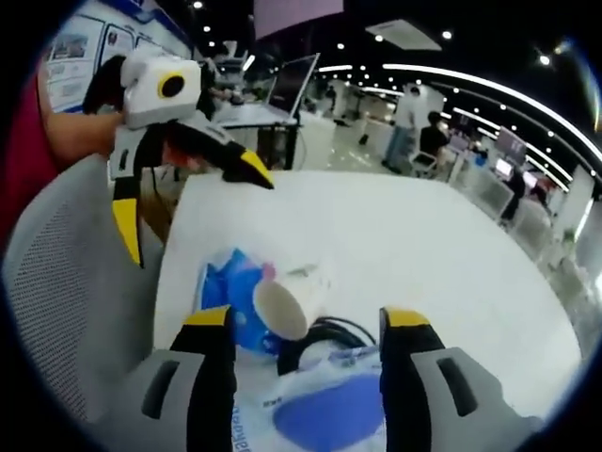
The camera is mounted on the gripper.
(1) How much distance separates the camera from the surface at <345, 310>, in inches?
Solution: approx. 9.6 inches
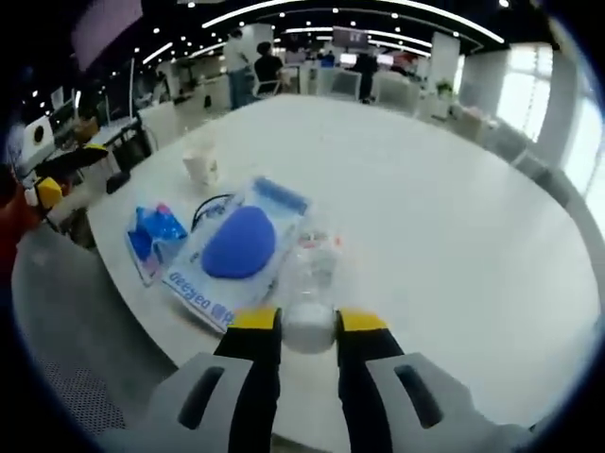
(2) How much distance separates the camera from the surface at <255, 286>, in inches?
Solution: approx. 8.6 inches
